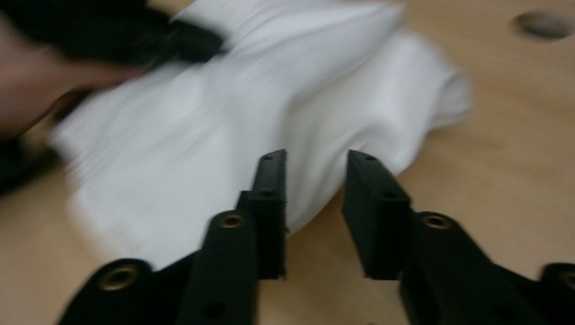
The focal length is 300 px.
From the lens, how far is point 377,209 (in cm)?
7.6

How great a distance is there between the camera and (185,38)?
208mm

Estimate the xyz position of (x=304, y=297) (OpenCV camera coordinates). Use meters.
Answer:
(0.010, 0.080, 0.175)

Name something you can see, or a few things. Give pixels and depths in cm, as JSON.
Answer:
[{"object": "counter", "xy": [501, 163], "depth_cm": 21.0}, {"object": "cloth", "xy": [271, 107], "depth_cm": 16.6}]

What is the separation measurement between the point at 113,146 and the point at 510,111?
30.2 centimetres

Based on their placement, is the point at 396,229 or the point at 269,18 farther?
the point at 269,18

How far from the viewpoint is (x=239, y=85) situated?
183 mm

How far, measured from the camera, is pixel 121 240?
0.185 meters

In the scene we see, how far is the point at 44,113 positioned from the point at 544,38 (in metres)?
0.424

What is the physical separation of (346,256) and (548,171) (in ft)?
0.499

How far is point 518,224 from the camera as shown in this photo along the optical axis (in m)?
0.185

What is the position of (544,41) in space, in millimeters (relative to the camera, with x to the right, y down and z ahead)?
(236, -111, 269)

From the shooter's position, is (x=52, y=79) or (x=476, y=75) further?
(x=476, y=75)

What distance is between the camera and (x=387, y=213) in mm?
76

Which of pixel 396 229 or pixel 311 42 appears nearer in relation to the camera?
pixel 396 229

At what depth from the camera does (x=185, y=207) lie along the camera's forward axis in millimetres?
180

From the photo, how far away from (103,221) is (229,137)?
105mm

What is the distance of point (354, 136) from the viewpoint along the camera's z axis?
0.174m
